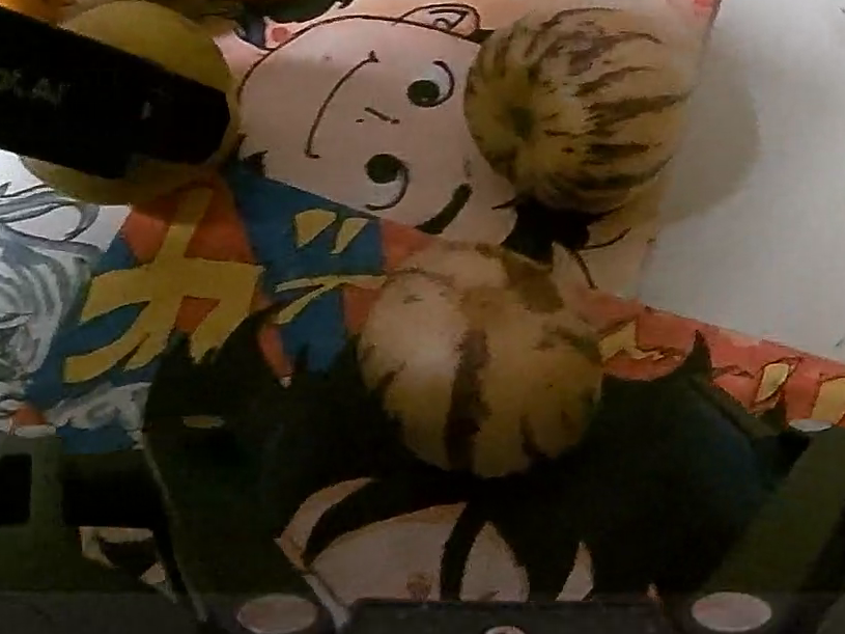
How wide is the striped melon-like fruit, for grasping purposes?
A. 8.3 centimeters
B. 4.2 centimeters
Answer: B
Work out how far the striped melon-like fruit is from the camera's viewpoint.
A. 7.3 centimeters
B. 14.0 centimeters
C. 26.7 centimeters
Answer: B
